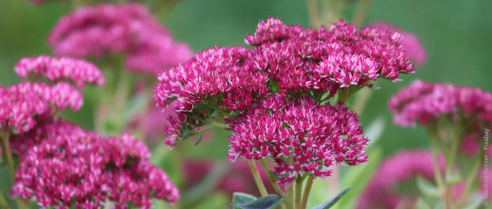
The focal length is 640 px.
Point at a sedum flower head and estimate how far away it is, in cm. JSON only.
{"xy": [278, 70], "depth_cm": 28.8}
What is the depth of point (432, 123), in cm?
40.7
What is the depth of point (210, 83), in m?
0.28
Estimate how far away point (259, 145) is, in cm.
27.2
